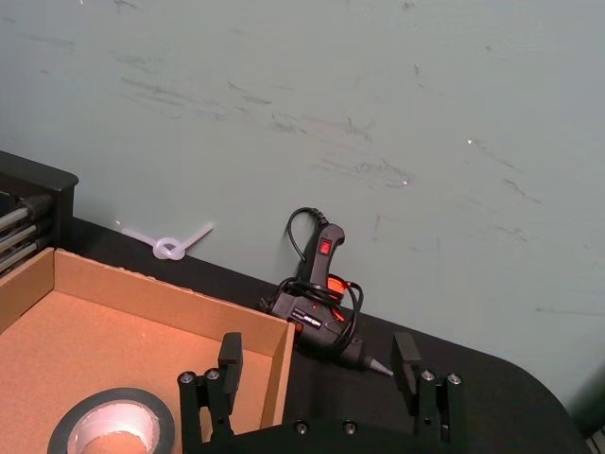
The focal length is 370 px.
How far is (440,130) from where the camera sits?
31.1 cm

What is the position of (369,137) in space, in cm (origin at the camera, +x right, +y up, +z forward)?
(5.5, 8.2, 32.1)

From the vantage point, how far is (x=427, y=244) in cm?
35.7

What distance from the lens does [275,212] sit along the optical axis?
0.363 metres

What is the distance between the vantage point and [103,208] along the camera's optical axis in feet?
1.280

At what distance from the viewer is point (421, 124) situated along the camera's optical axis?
311 mm

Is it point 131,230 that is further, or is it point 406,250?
point 131,230

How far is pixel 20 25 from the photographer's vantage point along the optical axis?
1.062 ft

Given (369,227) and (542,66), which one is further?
(369,227)

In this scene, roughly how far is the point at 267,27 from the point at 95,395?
286mm

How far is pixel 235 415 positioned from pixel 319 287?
0.383 ft

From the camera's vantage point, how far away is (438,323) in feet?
1.294

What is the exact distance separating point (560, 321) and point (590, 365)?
7.1cm

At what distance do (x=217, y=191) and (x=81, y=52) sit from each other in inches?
6.61

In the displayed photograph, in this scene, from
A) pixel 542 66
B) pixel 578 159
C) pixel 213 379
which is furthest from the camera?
pixel 578 159

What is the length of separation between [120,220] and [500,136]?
14.74 inches

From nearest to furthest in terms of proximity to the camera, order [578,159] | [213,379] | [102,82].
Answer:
[213,379] → [578,159] → [102,82]

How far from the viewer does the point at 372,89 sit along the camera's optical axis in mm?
304

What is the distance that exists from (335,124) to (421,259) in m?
0.155

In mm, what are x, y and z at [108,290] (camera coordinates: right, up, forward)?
(-157, -47, 295)

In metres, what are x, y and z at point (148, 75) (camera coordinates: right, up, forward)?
(-0.137, 0.138, 0.325)

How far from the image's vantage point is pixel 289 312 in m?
0.310

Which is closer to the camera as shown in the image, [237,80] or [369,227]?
[237,80]
